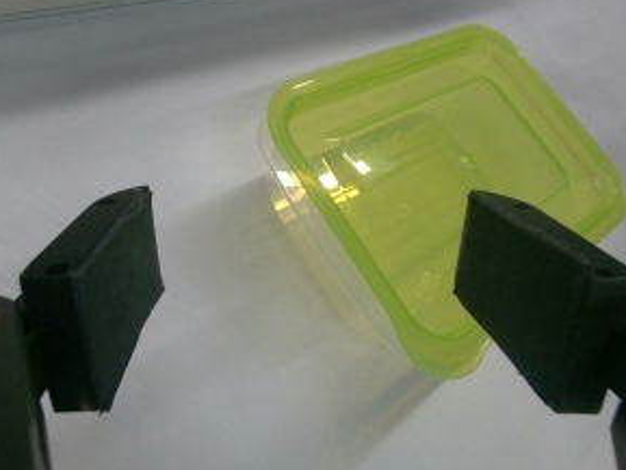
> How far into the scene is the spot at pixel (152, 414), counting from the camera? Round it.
The camera is separated from the spot at pixel (152, 414) by 6 in.
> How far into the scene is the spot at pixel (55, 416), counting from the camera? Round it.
The camera is separated from the spot at pixel (55, 416) by 5 in.
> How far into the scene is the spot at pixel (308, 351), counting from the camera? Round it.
The camera is separated from the spot at pixel (308, 351) by 7 in.
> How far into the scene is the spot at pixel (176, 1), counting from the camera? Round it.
The camera is separated from the spot at pixel (176, 1) by 9 in.
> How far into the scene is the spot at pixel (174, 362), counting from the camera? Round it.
The camera is separated from the spot at pixel (174, 362) by 6 in.
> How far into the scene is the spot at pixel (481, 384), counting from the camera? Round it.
The camera is separated from the spot at pixel (481, 384) by 8 in.
